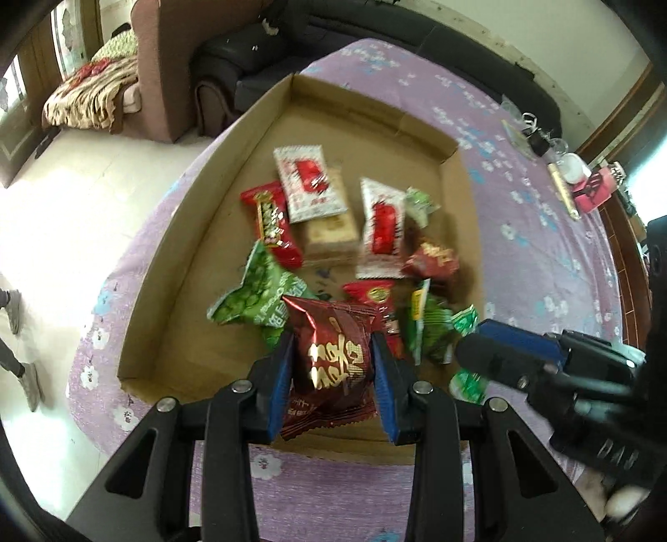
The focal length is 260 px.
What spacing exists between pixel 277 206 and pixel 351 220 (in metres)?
0.052

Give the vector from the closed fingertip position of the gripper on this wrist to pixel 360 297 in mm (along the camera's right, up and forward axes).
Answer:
(18, 21, 23)

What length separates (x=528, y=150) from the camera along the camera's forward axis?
39.5 cm

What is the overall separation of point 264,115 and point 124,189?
123.6 cm

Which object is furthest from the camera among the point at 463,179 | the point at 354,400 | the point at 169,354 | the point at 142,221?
the point at 142,221

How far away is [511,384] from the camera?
0.081m

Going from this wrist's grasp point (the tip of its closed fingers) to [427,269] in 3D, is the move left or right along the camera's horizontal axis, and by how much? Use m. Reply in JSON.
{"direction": "right", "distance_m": 0.062}

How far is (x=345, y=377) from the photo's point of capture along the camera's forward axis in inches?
3.64

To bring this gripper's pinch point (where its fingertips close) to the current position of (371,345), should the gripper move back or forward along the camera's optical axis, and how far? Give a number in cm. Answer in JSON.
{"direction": "back", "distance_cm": 2.6}

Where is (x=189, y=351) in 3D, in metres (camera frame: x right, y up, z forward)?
(-0.083, -0.045, 0.129)

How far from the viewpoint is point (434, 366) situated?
164 millimetres

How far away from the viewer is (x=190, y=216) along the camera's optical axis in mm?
133

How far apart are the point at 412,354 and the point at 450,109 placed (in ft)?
1.410

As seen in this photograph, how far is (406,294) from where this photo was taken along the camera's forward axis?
6.68 inches

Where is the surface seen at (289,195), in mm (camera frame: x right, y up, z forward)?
(-28, 52, 162)

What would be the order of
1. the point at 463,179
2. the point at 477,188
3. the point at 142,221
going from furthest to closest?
1. the point at 142,221
2. the point at 477,188
3. the point at 463,179

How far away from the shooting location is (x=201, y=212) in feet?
0.476

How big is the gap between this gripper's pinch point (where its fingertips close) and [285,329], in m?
0.030

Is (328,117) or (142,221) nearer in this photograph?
(328,117)

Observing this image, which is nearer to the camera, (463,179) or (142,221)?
(463,179)

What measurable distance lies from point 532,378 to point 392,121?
26.1cm

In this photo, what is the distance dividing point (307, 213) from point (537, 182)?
465 millimetres

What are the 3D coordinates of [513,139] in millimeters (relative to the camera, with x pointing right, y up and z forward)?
(387, 288, 386)

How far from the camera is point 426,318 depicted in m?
0.150

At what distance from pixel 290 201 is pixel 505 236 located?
0.247 metres

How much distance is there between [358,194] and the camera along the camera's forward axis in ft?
0.672

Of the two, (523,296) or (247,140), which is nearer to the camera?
(247,140)
